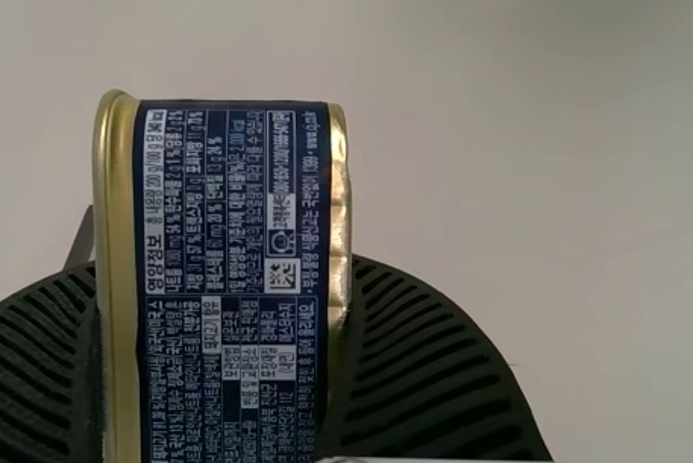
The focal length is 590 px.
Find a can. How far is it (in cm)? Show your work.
Pixel: (223, 196)
Opposite edges: (101, 311), (348, 307)
Size in the image = sqrt((348 - 101)^2 + (311 - 307)^2) = 247 px
Physical size ≈ 4.5 cm
Depth = focal length * physical size / size in the image = 590 * 4.5 / 247 = 10.7 cm
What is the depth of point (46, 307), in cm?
11.0
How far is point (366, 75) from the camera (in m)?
0.313
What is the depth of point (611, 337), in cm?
22.5
